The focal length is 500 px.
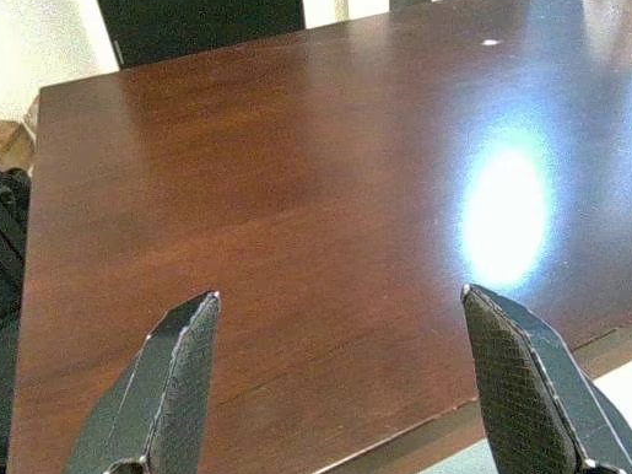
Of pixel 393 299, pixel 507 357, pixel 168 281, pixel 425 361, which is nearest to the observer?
pixel 507 357

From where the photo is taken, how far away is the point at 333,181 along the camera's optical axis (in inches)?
15.04

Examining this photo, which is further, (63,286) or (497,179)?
(497,179)

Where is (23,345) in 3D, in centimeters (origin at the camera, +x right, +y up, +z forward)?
(-16.0, -5.9, 26.9)

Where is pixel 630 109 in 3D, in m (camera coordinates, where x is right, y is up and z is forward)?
(0.258, 0.105, 0.419)

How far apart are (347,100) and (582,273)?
12.26 inches

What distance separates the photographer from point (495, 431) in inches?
3.73

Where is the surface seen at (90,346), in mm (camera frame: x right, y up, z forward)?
(-122, -59, 267)

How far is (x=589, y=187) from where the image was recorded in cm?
33.2

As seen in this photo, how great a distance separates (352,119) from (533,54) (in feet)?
0.817

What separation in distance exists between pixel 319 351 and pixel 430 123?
0.891 feet

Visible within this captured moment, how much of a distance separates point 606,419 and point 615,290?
21.2 cm

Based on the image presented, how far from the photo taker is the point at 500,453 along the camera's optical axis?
0.302 ft

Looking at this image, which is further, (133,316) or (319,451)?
(133,316)

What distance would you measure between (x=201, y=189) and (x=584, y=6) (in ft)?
2.097

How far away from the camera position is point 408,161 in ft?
1.285

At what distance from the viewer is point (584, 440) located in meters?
0.068

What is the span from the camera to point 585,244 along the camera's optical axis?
28.6cm

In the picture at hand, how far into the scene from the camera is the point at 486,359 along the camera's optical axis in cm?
10.1

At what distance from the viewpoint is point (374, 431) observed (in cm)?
20.5

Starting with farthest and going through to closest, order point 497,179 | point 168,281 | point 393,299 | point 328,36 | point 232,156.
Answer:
point 328,36 > point 232,156 > point 497,179 > point 168,281 > point 393,299

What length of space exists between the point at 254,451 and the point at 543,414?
0.503 ft

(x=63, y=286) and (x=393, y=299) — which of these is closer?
(x=393, y=299)
